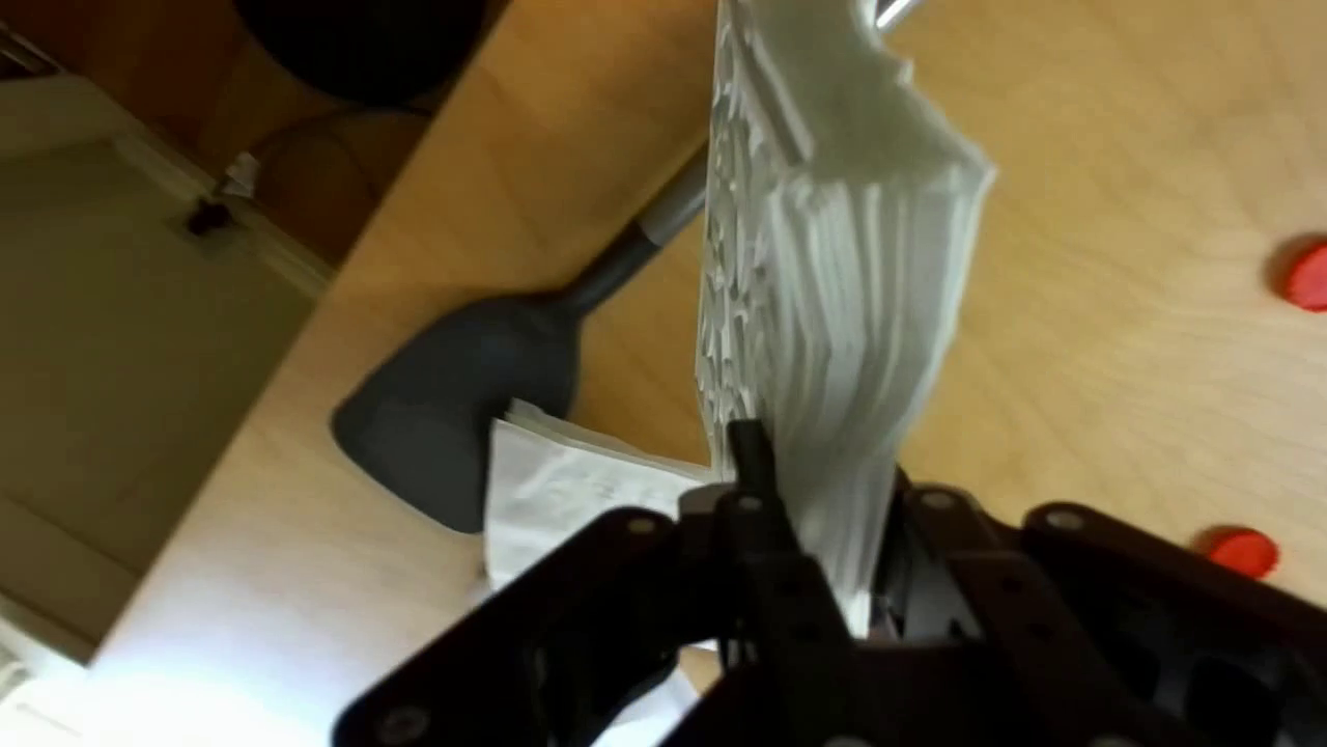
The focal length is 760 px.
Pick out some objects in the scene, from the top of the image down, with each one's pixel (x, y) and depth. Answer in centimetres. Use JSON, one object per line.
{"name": "black round object", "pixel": [367, 52], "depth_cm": 100.6}
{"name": "black spatula", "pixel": [420, 425], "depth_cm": 37.9}
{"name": "white paper napkin", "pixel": [549, 477], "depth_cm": 36.3}

